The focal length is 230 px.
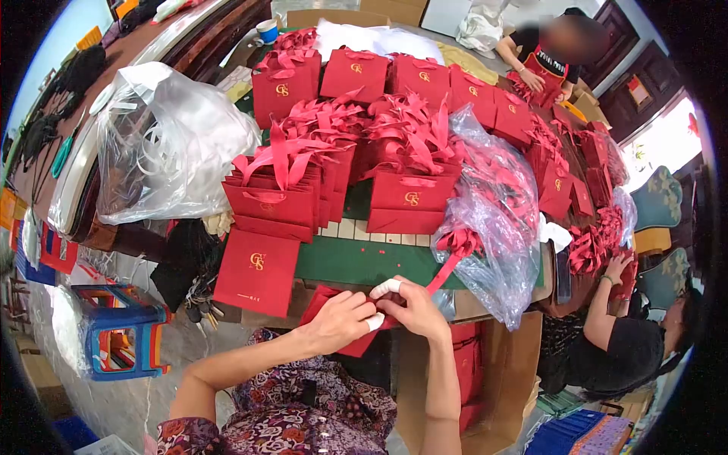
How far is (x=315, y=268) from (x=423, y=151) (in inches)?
10.97

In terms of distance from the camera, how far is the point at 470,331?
2.316ft

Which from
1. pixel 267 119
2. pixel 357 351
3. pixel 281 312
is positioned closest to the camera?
pixel 281 312

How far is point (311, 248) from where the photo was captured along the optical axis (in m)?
0.435

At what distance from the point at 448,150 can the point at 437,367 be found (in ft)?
1.161

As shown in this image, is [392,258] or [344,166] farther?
[392,258]

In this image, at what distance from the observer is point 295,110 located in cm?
40.5

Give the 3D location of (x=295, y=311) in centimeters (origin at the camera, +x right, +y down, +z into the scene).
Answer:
(-10.7, 15.9, 40.2)

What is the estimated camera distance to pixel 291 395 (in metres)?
0.381

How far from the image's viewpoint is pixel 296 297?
0.407 m

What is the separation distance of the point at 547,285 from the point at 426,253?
15.31 inches

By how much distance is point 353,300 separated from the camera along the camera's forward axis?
0.316 m

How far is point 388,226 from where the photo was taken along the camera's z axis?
0.451 m

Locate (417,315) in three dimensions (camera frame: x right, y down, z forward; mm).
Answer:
(96, 135, 326)

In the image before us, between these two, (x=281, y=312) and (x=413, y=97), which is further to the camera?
(x=413, y=97)

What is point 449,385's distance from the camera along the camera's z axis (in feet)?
1.012

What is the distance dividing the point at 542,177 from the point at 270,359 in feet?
2.369

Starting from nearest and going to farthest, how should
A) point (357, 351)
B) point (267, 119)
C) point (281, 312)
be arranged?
1. point (281, 312)
2. point (357, 351)
3. point (267, 119)

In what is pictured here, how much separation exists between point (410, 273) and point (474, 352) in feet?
1.787

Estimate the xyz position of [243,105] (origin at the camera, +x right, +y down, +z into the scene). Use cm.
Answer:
(-29.5, -32.1, 51.2)

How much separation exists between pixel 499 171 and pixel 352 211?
324 millimetres

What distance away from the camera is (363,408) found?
1.290 ft
